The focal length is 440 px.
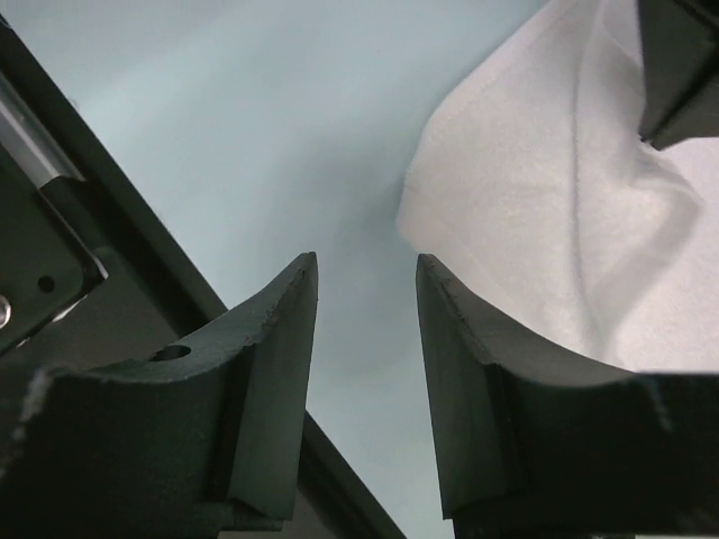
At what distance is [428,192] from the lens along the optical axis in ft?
0.666

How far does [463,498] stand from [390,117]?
170 millimetres

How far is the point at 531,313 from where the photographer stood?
200 mm

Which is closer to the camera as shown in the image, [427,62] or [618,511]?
[618,511]

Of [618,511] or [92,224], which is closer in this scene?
[618,511]

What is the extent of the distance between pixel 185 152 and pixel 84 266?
67 millimetres

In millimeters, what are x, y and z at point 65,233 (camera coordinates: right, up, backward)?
(-130, 15, -192)

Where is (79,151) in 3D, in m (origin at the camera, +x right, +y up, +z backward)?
(-0.133, 0.055, -0.207)

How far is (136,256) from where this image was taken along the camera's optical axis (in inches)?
7.85

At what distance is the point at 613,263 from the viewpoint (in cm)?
20.5

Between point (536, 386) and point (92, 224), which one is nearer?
point (536, 386)

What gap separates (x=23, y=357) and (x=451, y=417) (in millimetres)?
190

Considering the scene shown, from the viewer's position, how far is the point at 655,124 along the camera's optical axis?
135 millimetres

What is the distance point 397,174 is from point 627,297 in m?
0.126

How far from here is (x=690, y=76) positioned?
4.16 inches

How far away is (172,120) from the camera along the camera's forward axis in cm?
19.9

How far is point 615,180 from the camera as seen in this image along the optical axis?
203 mm

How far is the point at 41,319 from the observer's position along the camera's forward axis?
18.5 cm

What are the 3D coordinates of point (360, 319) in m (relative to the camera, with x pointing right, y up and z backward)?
(0.002, -0.024, -0.196)

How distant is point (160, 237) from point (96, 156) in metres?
0.050

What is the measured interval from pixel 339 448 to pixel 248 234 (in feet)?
0.345
